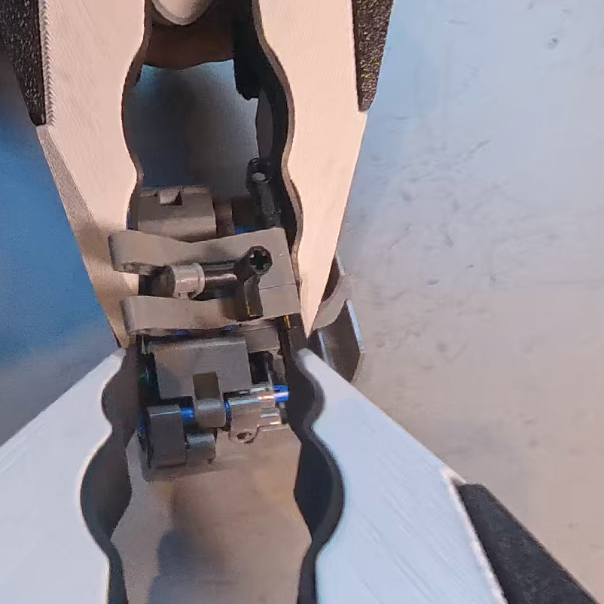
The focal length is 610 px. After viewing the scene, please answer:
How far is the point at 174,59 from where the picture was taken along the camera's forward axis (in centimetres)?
21.9

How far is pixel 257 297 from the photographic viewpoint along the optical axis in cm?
15.8

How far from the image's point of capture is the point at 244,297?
0.522 feet

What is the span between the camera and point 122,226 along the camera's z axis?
16.1 cm

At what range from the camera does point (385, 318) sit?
21.3cm

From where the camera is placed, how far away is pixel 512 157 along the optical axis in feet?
0.800

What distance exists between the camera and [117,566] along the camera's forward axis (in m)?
0.072

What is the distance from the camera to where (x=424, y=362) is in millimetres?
204

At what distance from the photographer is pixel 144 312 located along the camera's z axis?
0.143 metres
